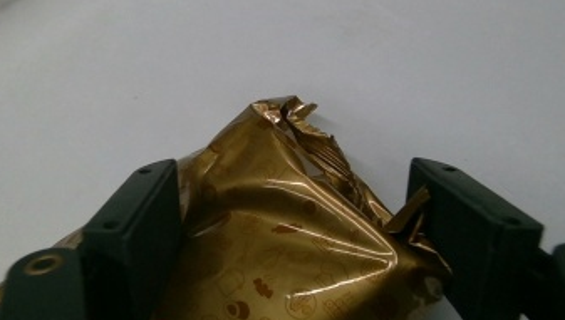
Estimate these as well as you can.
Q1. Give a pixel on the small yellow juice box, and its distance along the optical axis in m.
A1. not in view

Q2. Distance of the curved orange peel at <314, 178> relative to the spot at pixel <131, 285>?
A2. curved orange peel not found

Q3. How far from the camera would you say the spot at pixel <141, 101> is?
A3. 0.154 m

Q4. Point to the puckered bag.
A4. <285, 250>

Q5. Could you tell me how far apart the spot at pixel <373, 113> and the spot at pixel <317, 250> really are?
A5. 0.079 m

